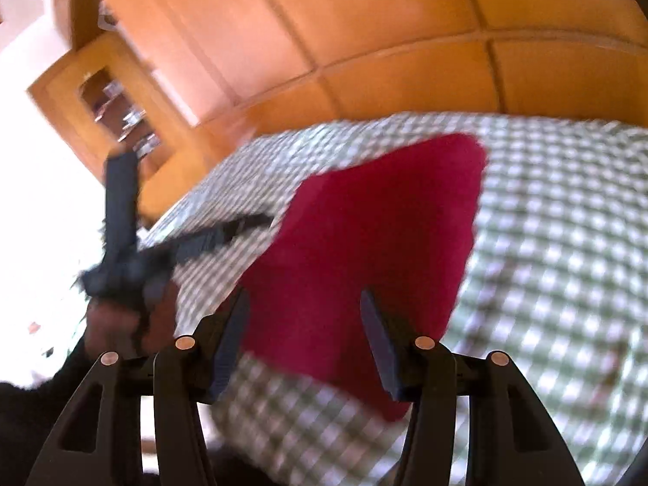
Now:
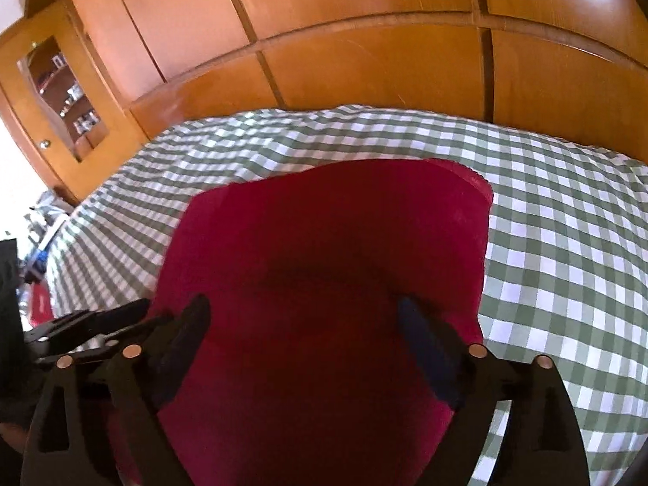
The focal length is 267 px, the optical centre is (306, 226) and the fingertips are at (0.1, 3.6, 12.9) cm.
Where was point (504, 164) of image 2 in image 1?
[507, 145]
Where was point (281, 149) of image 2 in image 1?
[351, 151]
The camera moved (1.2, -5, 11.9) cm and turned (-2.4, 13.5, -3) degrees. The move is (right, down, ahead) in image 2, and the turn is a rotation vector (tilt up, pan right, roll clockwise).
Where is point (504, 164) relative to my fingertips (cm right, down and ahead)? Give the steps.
Match in image 1: (507, 145)
Lens distortion: too large to triangulate
Depth by eye ≈ 20.1 cm
Right of the camera ≈ 19.3 cm
Down from the camera ≈ -6.0 cm
Offset = (right, down, depth) - fingertips = (19.3, -6.0, 20.1) - (0.1, 3.6, 12.9) = (19.2, -9.6, 7.2) cm
If I closed now, would that point be between the fingertips? no
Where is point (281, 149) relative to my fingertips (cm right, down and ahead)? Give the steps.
Match in image 1: (351, 151)
Lens distortion: too large to triangulate
Depth by eye ≈ 33.8 cm
Right of the camera ≈ -3.3 cm
Down from the camera ≈ -10.1 cm
Offset = (right, down, depth) - fingertips = (-3.3, -10.1, 33.8) - (0.1, 3.6, 12.9) = (-3.4, -13.7, 20.9) cm
If I closed now, would that point be between the fingertips? no
